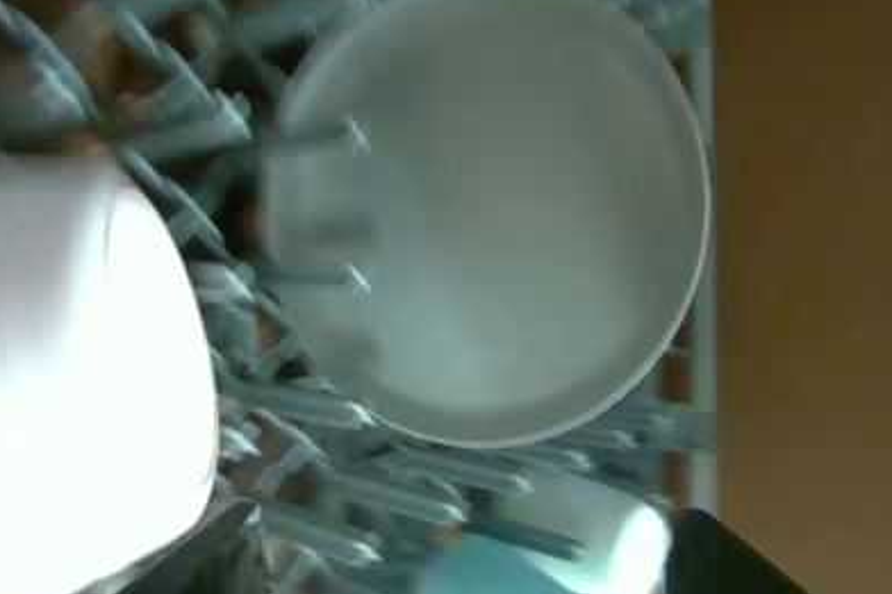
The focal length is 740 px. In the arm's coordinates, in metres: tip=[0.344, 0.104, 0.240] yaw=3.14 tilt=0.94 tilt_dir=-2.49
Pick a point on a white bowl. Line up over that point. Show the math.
White bowl: pixel (7, 390)
Going straight down, the gripper lands at: (79, 440)
Offset right in the picture ~ -0.016 m
Offset up in the picture ~ 0.013 m
Picture right, in the arm's axes = (cos(yaw), sin(yaw)) = (cos(3.14), sin(3.14)) = (-1.000, 0.002)
Picture up, in the arm's axes = (-sin(yaw), cos(yaw)) = (-0.002, -1.000)
Move = offset right * picture right + offset up * picture up = -0.016 * (-1.000, 0.002) + 0.013 * (-0.002, -1.000) = (0.016, -0.013) m
Goal = tip + move = (0.344, 0.104) + (0.016, -0.013) = (0.360, 0.091) m
Length of the move = sqrt(0.016**2 + (-0.013)**2) = 0.021 m
Lined up already (within 0.02 m)? 0.021 >= 0.02, so no
